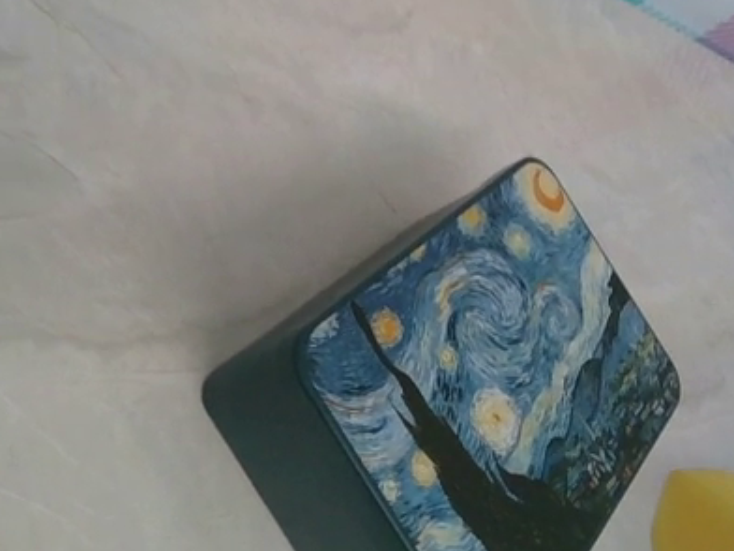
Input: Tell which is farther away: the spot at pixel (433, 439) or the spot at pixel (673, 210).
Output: The spot at pixel (673, 210).
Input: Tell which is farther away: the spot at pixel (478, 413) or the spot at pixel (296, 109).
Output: The spot at pixel (296, 109).
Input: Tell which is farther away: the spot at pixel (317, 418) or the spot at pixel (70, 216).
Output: The spot at pixel (70, 216).
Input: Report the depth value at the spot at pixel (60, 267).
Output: Around 266 mm.
